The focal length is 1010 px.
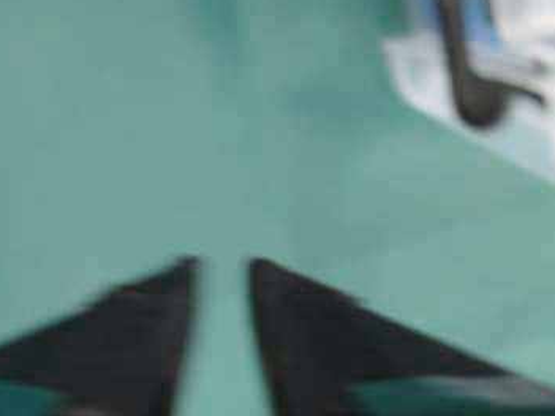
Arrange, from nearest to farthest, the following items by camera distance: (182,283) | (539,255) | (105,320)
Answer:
(105,320) → (182,283) → (539,255)

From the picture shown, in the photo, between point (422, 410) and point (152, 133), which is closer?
point (422, 410)

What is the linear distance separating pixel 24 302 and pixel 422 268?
18.0cm

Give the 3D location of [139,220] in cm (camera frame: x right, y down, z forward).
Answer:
(-5.8, 0.5, 42.4)

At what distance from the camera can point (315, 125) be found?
0.434 meters

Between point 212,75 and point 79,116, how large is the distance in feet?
0.187

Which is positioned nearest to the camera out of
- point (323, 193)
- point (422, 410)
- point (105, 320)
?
point (422, 410)

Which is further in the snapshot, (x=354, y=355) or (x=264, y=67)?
(x=264, y=67)

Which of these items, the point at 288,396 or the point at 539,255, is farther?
the point at 539,255

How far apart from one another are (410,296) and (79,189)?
0.161 metres

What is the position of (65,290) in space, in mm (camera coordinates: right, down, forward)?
(-90, 35, 423)

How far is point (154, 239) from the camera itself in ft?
1.403

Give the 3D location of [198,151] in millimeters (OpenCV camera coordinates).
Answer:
(-33, -24, 423)

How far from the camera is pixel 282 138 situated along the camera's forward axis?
0.431 meters

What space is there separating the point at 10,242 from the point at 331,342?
0.316 meters

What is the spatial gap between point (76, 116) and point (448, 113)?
0.148m

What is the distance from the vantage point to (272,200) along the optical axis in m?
0.437

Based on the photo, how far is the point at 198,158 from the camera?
42.3cm

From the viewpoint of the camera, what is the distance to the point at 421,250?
18.24 inches

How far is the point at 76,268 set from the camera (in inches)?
16.61

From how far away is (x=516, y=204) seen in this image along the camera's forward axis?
1.542 feet

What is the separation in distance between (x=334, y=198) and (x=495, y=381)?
0.339m

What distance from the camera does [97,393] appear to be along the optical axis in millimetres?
100
